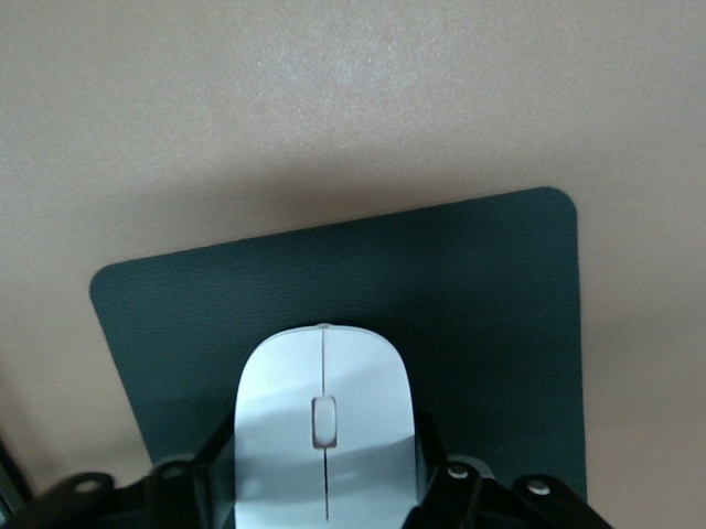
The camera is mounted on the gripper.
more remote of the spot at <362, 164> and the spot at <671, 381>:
the spot at <671, 381>
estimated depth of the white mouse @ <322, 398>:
14 centimeters
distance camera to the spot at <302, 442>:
13 centimeters
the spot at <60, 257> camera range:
14 centimeters
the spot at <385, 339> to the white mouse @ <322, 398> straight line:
3 centimeters
